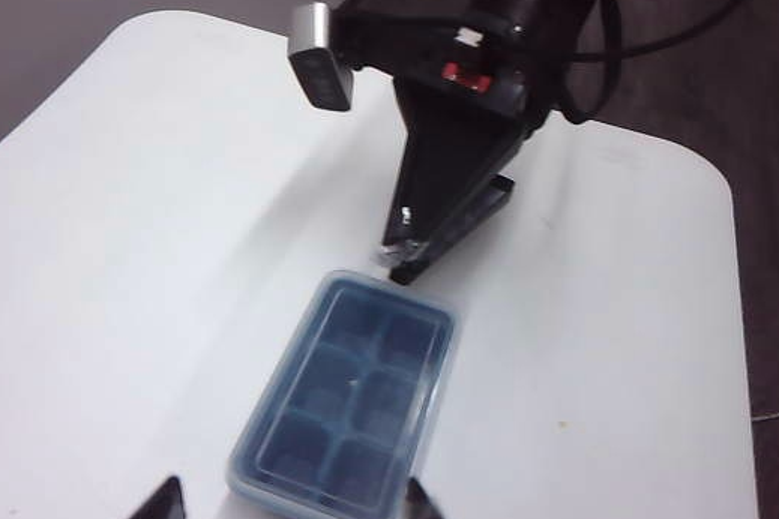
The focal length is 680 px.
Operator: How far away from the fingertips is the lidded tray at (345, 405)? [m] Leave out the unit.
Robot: 0.193
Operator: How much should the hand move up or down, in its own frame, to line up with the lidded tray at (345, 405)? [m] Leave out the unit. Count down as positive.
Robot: 0.126
